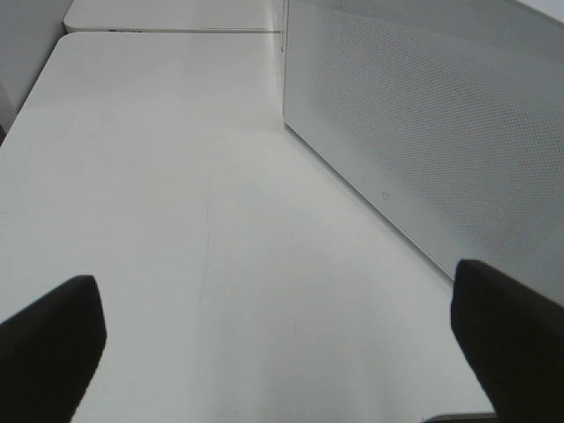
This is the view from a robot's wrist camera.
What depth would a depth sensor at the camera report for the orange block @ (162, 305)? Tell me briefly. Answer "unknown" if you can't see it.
unknown
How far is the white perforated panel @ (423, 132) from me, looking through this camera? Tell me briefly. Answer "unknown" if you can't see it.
The estimated depth of the white perforated panel @ (423, 132) from the camera is 35.0 cm.
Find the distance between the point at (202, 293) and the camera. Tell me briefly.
The point at (202, 293) lies at roughly 39.4 cm from the camera.
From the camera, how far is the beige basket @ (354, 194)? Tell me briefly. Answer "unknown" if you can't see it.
unknown
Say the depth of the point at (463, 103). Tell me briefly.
The point at (463, 103) lies at roughly 30.7 cm from the camera.
